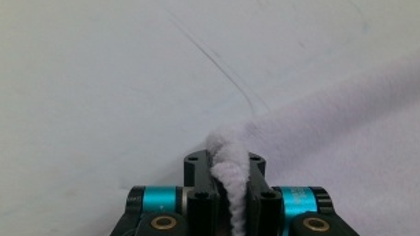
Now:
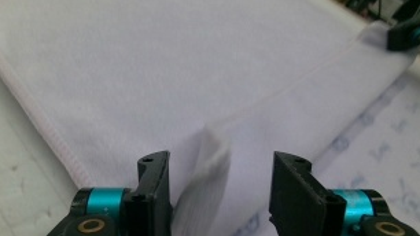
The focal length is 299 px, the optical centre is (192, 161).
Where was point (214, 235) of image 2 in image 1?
out of view
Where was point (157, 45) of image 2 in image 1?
[265, 140]
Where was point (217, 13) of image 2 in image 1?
[339, 42]
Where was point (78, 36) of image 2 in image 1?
[153, 150]
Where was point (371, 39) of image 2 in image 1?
out of view
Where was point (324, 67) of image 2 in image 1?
out of view
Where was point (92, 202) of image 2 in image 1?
on the gripper
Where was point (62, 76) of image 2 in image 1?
out of view
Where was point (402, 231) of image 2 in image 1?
on the gripper
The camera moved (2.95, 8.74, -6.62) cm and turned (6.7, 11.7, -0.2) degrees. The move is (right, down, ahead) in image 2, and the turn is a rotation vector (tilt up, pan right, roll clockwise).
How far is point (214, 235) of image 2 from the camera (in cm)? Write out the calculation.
Match in image 1: out of view, so can't triangulate
Estimated depth: about 11.2 cm
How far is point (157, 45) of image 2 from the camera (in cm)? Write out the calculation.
Match in image 1: (265, 140)
Lens distortion: small
Corrected for the turn = (265, 140) rotated by (-6.7, -11.7, 0.2) degrees = (202, 175)
Shift in y = 175 - 45 = 130 px
Pixels from centre = 175 - 161 = 14 px
Depth = (focal length * move down - pixels from centre * move ahead) / shift = (299 * 8.74 - 14 * (-6.62)) / 130 = (2613.26 - (-92.68)) / 130 = 2705.94 / 130 = 20.8 cm
